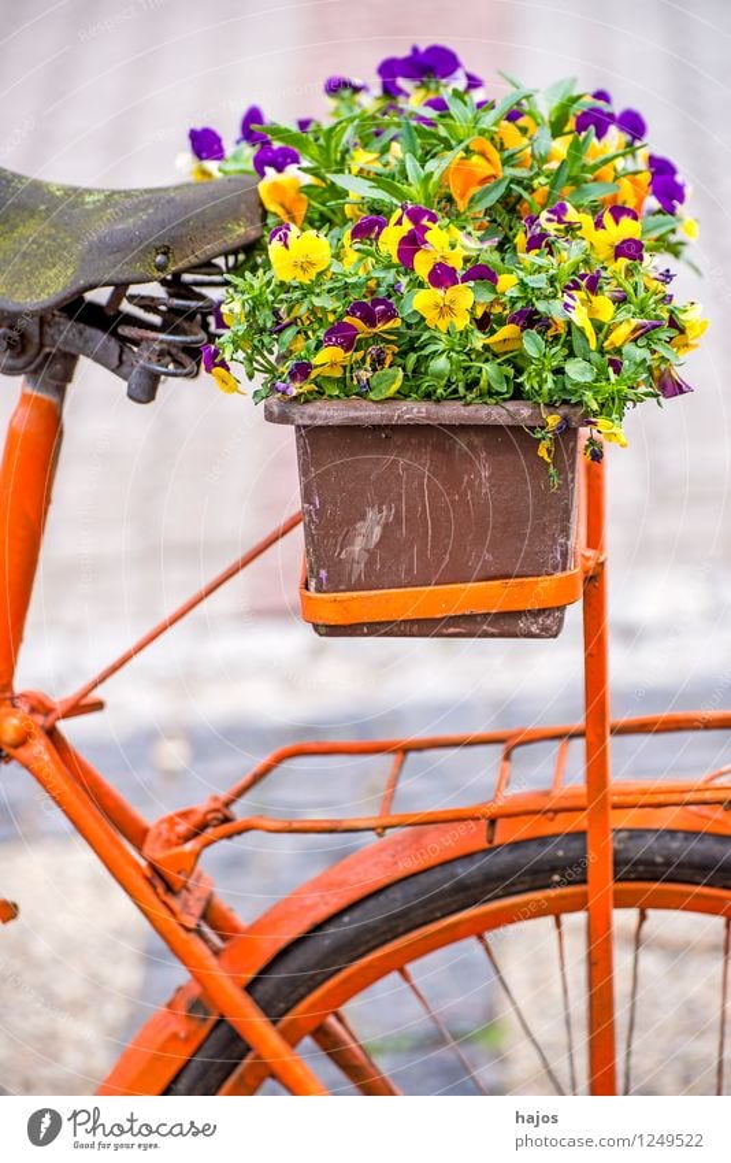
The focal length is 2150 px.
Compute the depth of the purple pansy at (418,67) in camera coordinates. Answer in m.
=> 1.47 m
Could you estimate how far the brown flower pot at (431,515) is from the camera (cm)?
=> 128 cm
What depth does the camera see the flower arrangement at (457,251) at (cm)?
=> 124 cm
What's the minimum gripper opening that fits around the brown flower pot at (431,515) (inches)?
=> 7 in
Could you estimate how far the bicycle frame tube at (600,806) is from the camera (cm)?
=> 140 cm
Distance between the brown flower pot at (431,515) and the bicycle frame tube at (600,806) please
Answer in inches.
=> 10 in
